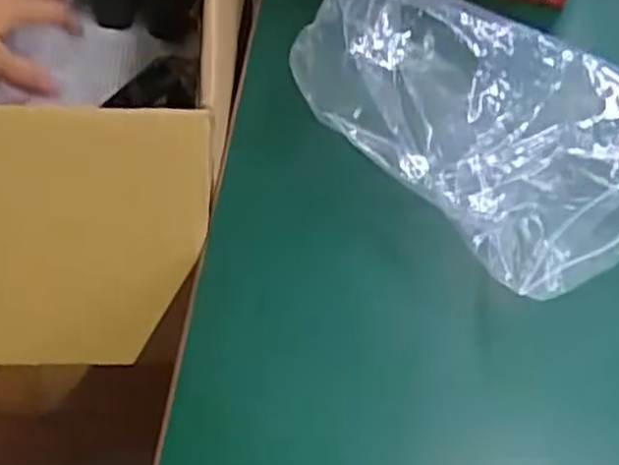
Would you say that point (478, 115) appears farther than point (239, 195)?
No

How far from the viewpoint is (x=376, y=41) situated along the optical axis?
0.49m

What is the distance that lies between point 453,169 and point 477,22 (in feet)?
0.29

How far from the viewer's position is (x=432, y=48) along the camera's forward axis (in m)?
0.55

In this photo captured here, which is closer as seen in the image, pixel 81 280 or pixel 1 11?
pixel 81 280

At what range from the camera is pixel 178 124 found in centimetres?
39.5

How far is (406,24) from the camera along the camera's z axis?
1.632ft

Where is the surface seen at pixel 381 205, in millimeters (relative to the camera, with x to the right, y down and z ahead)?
(43, -15, 479)

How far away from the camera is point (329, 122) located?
49.8cm

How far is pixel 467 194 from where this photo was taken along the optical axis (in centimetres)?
49.4

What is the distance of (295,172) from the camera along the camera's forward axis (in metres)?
0.50

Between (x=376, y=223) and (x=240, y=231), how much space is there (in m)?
0.10

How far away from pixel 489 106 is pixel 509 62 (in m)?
0.03

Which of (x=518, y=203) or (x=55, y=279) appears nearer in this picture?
(x=55, y=279)

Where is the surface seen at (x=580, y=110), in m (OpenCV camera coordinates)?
(0.164, -0.072, 0.500)

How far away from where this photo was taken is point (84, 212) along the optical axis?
1.307ft

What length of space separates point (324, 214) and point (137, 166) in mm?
155

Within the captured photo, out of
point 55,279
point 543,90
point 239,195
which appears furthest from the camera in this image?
point 239,195

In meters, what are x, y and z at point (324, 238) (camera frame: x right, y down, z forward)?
(0.009, 0.005, 0.501)

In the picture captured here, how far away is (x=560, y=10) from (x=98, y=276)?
41.4cm

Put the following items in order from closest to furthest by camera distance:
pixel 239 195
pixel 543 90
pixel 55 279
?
1. pixel 55 279
2. pixel 543 90
3. pixel 239 195

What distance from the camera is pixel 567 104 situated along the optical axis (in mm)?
497

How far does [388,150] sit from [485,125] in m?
0.06
